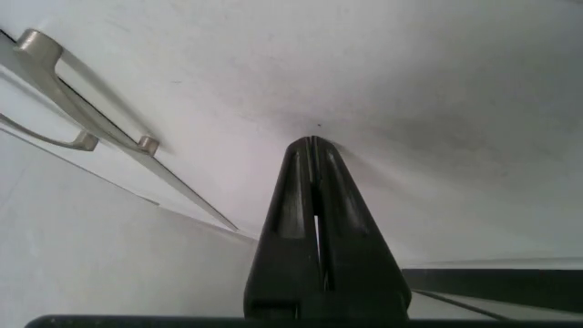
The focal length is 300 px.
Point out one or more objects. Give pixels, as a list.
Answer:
- handles [75,106]

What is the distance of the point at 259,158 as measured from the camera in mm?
240

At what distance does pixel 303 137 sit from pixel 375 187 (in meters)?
0.073

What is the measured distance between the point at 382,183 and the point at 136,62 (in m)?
0.172

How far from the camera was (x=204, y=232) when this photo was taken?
2.844ft

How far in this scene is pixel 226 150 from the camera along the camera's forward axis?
0.247m

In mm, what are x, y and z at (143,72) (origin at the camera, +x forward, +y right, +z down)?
(172, -85, -52)

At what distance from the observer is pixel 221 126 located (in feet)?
0.683

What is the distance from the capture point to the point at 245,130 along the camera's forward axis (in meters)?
0.203

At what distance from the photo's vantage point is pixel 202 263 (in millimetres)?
837

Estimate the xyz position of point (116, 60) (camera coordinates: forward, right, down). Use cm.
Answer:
(16.5, -9.7, -5.7)

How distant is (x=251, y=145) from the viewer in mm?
223

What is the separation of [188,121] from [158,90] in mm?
34

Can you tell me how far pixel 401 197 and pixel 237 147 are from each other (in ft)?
0.426

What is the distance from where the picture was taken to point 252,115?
18.0 cm
